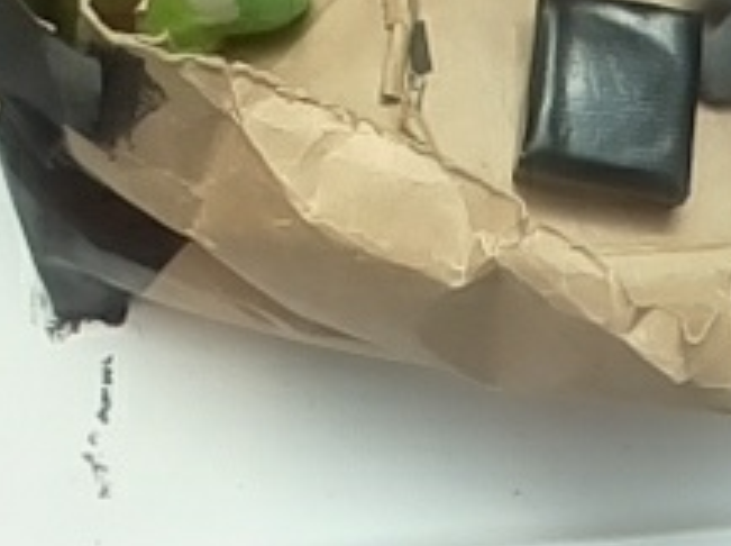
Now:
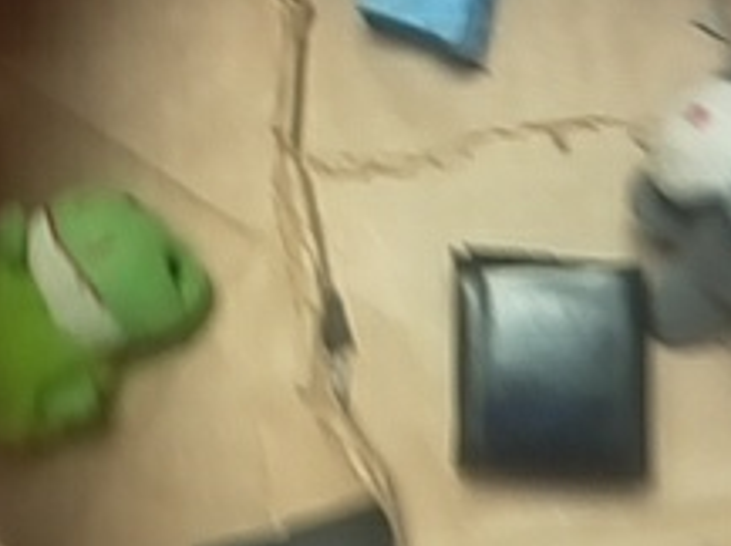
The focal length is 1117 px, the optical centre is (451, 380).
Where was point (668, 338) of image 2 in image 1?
[708, 92]
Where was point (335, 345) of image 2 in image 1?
[416, 61]
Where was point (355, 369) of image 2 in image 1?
[430, 85]
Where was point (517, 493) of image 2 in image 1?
[564, 213]
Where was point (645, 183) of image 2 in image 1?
out of view
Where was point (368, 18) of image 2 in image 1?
out of view
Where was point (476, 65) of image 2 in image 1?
out of view
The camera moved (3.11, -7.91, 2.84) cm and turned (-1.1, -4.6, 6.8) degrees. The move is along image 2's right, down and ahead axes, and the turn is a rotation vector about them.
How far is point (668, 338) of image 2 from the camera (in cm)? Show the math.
Same point in image 1: (708, 92)
Lens distortion: small
Corrected for the turn = (708, 92) rotated by (1.1, 4.6, -6.8) degrees = (767, 28)
Shift in y = 28 - 338 = -310 px
Pixels from centre = 28 - 380 = -352 px
Depth = (focal length * move down - pixels from centre * move ahead) / shift = (1117 * (-7.91) - (-352) * 2.84) / (-310) = (-8835.47 - (-999.68)) / (-310) = -7835.79 / (-310) = 25.3 cm
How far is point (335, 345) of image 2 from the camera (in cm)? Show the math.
Same point in image 1: (416, 61)
Lens distortion: small
Corrected for the turn = (416, 61) rotated by (1.1, 4.6, -6.8) degrees = (467, 39)
Shift in y = 39 - 345 = -306 px
Pixels from centre = 39 - 380 = -341 px
Depth = (focal length * move down - pixels from centre * move ahead) / shift = (1117 * (-7.91) - (-341) * 2.84) / (-306) = (-8835.47 - (-968.44)) / (-306) = -7867.03 / (-306) = 25.7 cm
